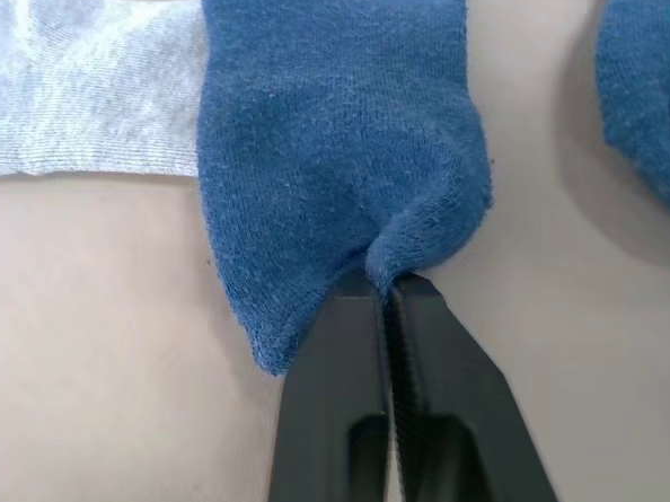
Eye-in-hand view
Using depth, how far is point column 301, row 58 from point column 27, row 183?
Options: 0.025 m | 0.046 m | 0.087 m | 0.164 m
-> 0.087 m
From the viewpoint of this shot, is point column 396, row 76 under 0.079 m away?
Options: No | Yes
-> No
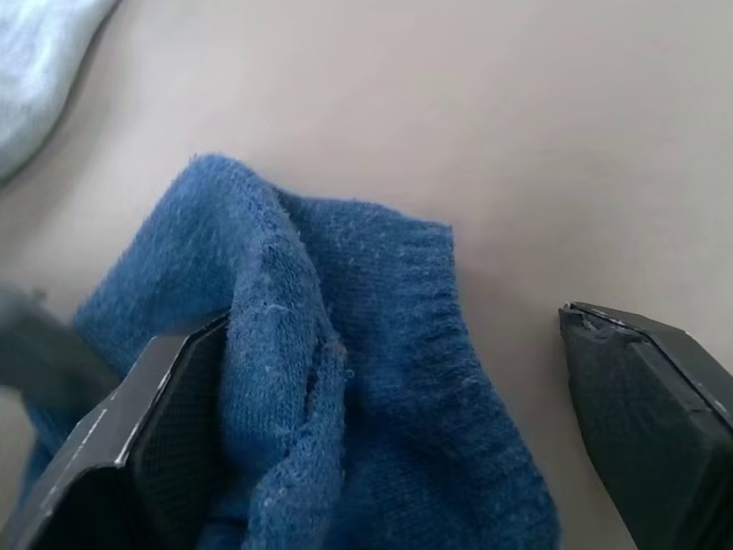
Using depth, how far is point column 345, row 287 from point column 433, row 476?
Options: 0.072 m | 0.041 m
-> 0.041 m
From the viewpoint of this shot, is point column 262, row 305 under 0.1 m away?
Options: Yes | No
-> Yes
